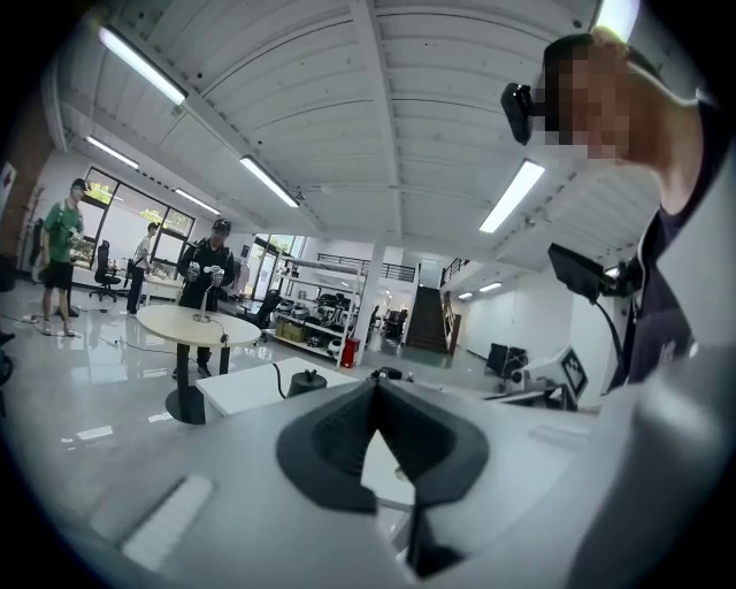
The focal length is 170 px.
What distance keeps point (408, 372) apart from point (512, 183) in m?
3.357

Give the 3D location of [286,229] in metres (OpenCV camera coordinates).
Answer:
(-2.222, -1.694, 4.101)

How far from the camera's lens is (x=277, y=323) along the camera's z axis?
330.7 cm

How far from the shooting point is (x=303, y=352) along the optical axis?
3169 millimetres

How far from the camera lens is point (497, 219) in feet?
5.324

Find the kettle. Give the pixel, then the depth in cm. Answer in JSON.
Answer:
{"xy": [305, 380], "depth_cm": 43.4}

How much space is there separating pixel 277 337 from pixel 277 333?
95mm

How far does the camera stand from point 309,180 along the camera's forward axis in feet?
7.546

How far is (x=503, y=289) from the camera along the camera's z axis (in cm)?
416.8

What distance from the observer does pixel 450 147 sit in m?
1.340

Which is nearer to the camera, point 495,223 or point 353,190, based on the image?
point 495,223

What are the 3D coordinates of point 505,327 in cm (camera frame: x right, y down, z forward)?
(342.5, 85.1, 377.3)

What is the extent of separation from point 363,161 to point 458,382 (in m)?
4.002

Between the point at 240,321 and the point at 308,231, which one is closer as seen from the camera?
the point at 240,321

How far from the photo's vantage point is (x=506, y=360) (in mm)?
2866

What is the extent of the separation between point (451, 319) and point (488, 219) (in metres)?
3.387

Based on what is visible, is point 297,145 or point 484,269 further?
point 484,269

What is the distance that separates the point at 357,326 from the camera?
3.408 m
